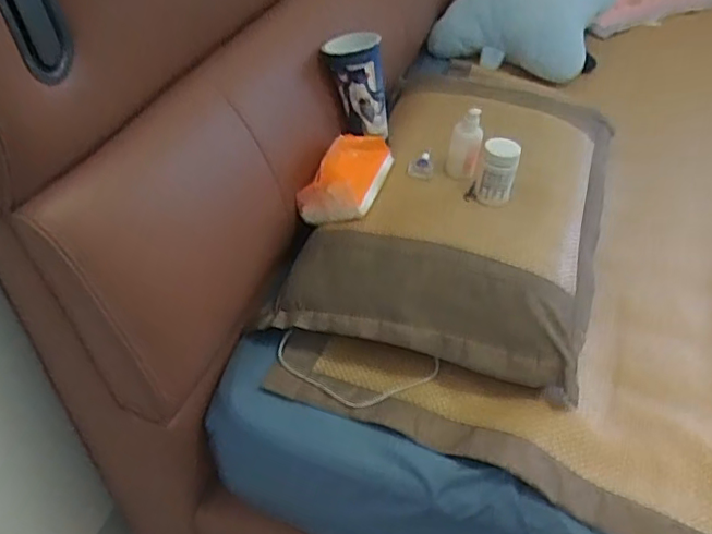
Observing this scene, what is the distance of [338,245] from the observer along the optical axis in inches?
35.07

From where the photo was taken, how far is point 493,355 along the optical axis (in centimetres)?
80.5

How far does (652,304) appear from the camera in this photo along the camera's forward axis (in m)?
1.006

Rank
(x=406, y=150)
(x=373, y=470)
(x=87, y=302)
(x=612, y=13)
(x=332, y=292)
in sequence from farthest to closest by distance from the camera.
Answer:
1. (x=612, y=13)
2. (x=406, y=150)
3. (x=332, y=292)
4. (x=373, y=470)
5. (x=87, y=302)

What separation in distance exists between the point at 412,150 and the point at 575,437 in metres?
0.739

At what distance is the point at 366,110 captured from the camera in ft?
3.310

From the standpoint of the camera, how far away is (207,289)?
839 millimetres

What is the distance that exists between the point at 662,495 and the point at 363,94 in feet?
2.213

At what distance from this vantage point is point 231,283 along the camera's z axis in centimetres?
86.7

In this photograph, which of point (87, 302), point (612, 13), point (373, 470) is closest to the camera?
point (87, 302)

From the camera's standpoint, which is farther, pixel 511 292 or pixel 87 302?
pixel 511 292

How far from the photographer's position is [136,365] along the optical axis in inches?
28.60

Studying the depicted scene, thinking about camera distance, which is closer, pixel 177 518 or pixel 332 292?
pixel 332 292

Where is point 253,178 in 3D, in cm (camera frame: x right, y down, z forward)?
(-13.7, -11.9, 86.6)

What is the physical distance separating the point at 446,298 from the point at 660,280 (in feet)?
1.395

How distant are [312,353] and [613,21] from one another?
4.545ft

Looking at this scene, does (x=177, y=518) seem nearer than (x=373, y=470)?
No

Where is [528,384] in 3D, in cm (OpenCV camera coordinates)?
(21.7, 14.7, 81.6)

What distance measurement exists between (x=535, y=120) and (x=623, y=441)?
0.603m

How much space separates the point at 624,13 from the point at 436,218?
1260 mm

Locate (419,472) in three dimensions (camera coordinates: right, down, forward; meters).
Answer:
(0.076, 0.245, 0.774)

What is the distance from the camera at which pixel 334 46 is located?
94.2 centimetres

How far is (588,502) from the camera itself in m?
0.747
